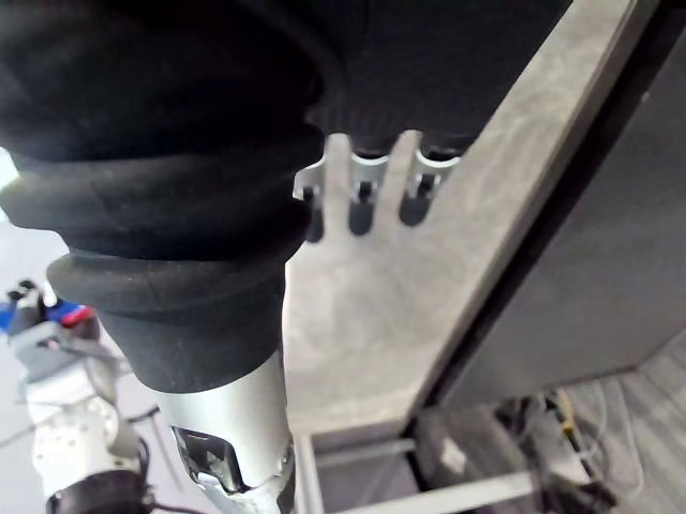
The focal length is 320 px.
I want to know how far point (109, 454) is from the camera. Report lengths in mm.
277

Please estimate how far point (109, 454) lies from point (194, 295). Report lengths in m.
0.317

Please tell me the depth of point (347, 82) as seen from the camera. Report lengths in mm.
69

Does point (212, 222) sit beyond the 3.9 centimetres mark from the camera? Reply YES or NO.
YES

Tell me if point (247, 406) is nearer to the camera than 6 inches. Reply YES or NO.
YES

